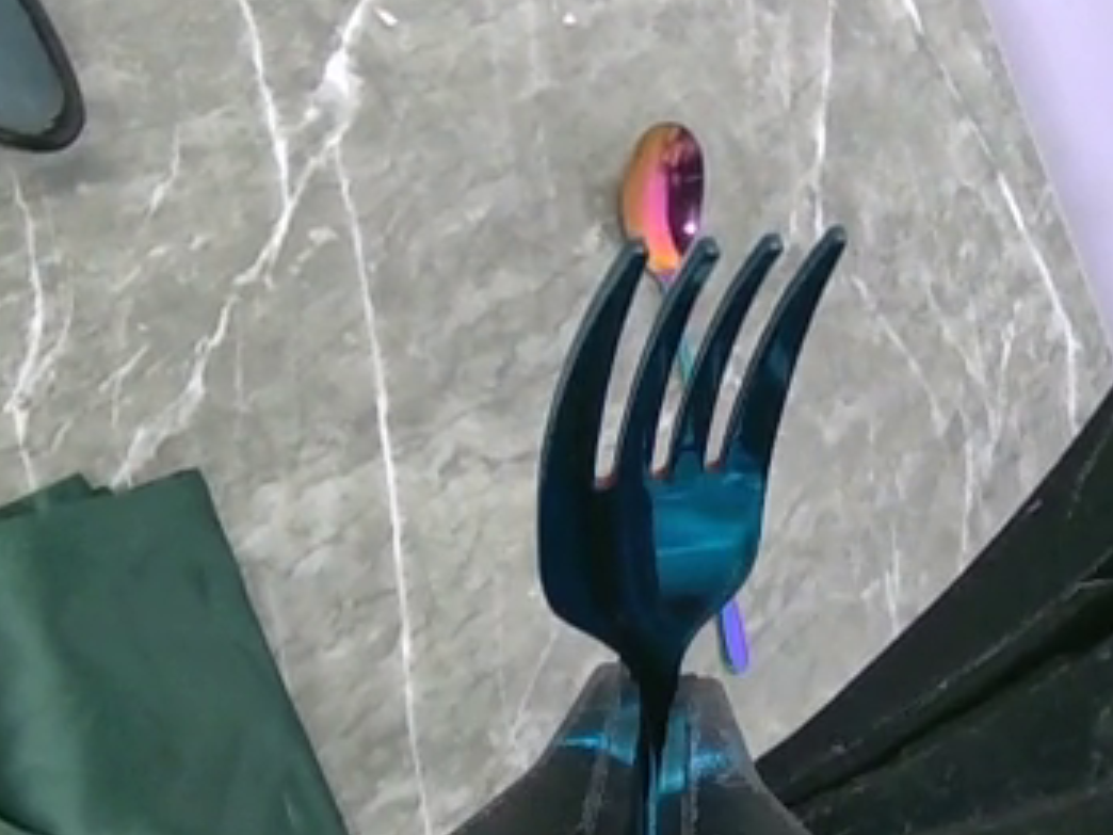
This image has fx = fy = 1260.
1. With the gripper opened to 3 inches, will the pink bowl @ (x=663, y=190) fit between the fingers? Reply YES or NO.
YES
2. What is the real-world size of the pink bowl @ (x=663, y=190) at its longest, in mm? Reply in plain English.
Physically, the pink bowl @ (x=663, y=190) is about 56 millimeters in length.
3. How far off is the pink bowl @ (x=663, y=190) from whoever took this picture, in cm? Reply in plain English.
In camera coordinates, the pink bowl @ (x=663, y=190) has a depth of 46.5 centimeters.
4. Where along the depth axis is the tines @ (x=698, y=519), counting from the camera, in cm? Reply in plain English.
The range from the camera to the tines @ (x=698, y=519) is 13.0 centimeters.
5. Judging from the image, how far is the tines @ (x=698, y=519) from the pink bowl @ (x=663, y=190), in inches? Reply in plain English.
The estimated distance from the pink bowl @ (x=663, y=190) to the tines @ (x=698, y=519) is 14.2 inches.
